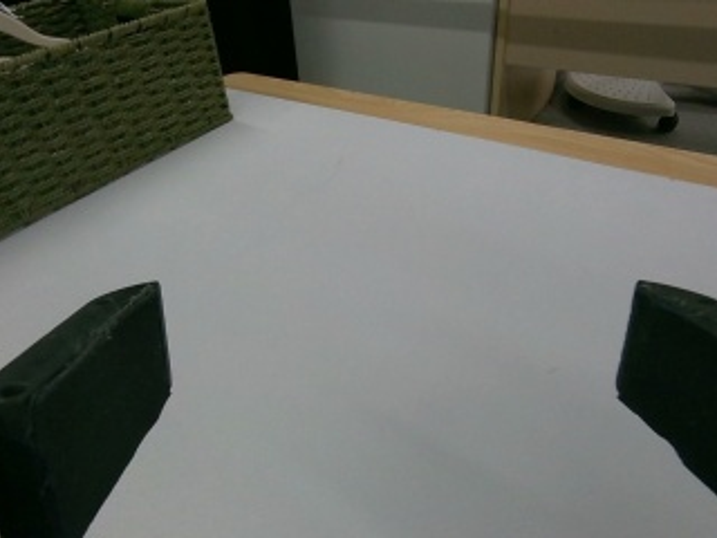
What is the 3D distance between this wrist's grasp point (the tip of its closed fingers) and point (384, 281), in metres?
0.195

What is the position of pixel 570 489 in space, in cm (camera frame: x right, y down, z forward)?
(8.6, 9.0, 20.0)

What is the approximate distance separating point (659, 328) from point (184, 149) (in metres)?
0.482

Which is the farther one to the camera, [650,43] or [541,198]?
[650,43]

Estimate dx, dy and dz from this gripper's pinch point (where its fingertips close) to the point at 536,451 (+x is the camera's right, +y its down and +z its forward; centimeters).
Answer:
(7.1, 7.3, 10.1)

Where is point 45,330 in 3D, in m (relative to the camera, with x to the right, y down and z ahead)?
(-0.195, 0.038, 0.298)

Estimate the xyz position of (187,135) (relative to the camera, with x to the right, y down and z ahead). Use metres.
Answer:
(-0.175, -0.136, 0.492)

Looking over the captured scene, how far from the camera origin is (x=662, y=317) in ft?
0.266

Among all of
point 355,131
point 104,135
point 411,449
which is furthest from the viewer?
point 355,131

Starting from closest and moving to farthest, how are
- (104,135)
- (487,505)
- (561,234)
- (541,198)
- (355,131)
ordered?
(487,505), (561,234), (541,198), (104,135), (355,131)

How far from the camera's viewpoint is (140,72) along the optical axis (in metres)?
0.434

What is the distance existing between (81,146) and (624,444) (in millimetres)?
446

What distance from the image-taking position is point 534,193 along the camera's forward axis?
366mm

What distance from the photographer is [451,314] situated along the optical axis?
28.0 cm

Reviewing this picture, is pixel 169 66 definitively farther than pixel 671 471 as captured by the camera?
Yes

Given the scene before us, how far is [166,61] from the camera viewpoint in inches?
17.68

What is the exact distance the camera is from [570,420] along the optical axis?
0.223 meters

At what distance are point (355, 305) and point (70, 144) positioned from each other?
0.295 meters

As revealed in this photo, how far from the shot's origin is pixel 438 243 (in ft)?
1.089

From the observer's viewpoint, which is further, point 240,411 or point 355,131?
point 355,131

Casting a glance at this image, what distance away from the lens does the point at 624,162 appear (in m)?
0.429

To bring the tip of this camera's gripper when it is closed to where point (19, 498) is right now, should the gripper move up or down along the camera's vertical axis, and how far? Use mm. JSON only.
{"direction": "down", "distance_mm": 22}

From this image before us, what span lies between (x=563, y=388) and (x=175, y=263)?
25.9cm

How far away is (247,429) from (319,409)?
0.117 feet

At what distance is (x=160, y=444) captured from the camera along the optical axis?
231mm

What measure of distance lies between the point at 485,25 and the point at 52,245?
134.1 cm

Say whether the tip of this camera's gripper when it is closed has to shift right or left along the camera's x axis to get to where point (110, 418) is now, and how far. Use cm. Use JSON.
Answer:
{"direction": "left", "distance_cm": 4.4}
